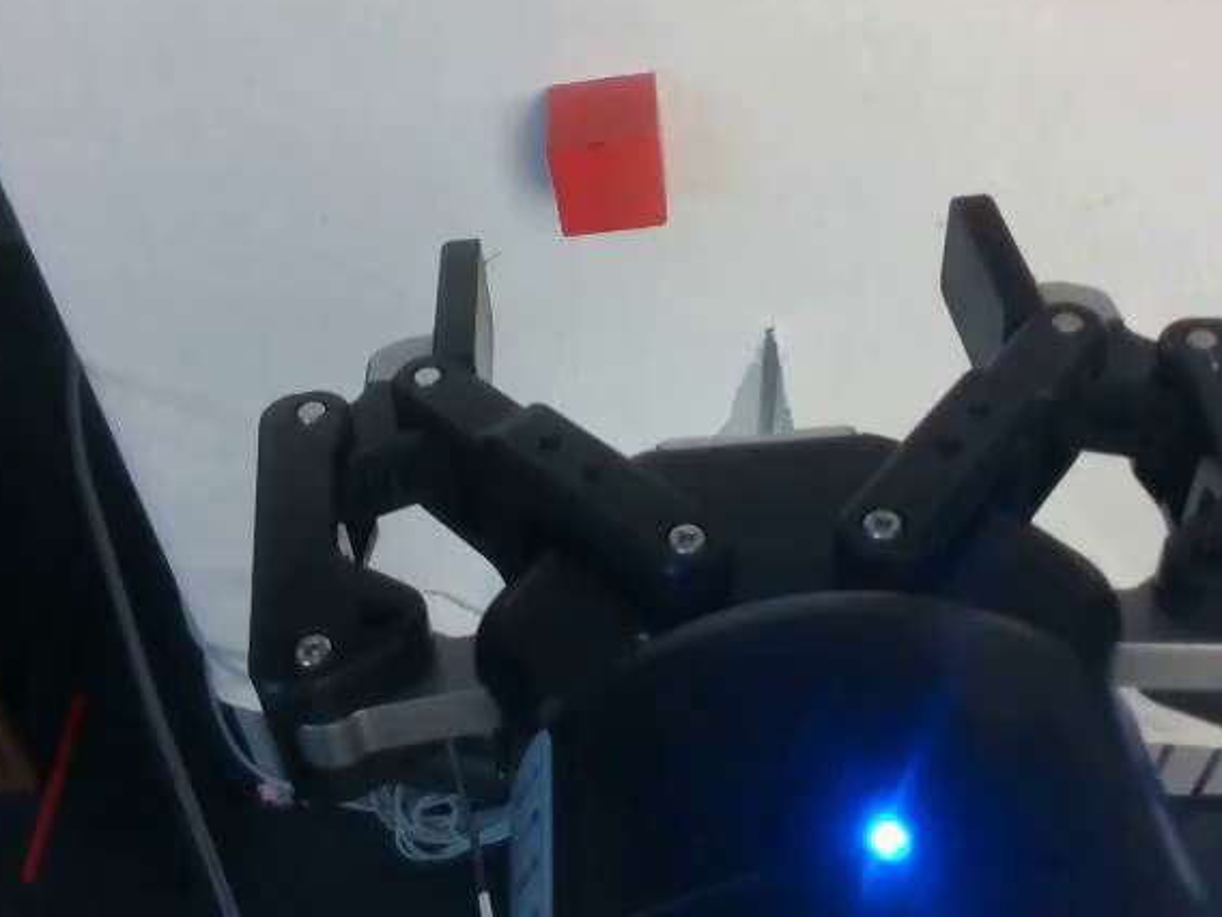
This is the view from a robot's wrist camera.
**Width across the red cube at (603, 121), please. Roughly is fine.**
Just about 5 centimetres.

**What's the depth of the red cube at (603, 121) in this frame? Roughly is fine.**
Close to 57 centimetres.

